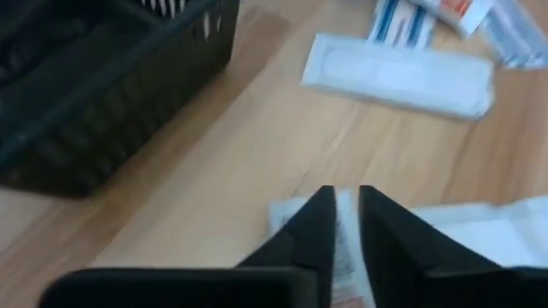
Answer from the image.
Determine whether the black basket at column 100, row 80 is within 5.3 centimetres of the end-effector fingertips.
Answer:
no
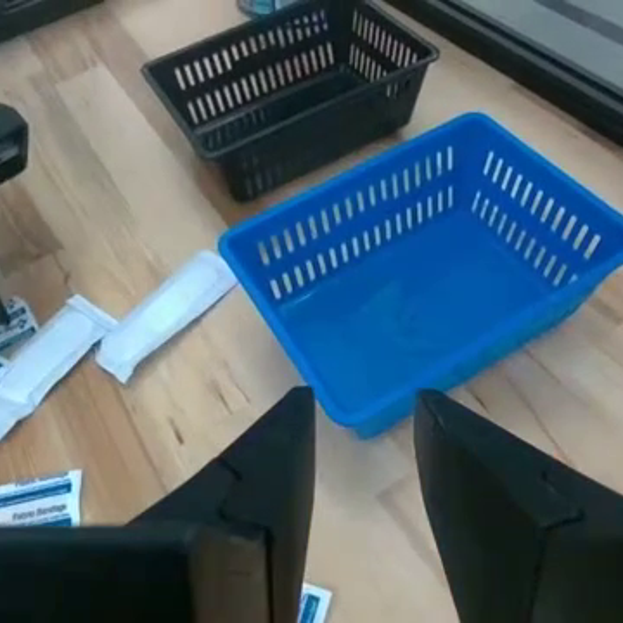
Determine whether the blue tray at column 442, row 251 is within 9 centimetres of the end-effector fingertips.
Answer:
no
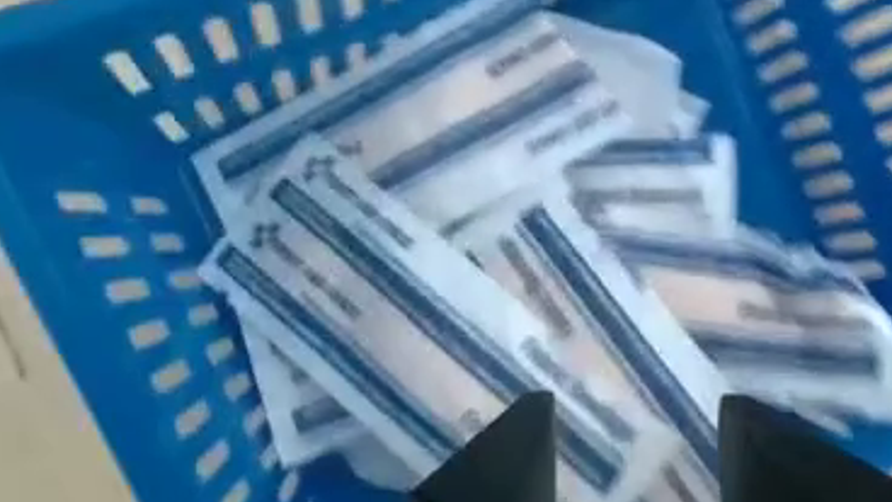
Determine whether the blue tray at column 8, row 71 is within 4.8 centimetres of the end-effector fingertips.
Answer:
no
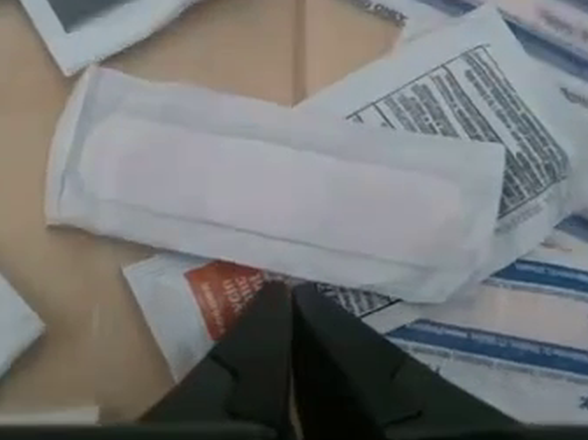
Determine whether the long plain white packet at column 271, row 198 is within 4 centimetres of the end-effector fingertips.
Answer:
yes
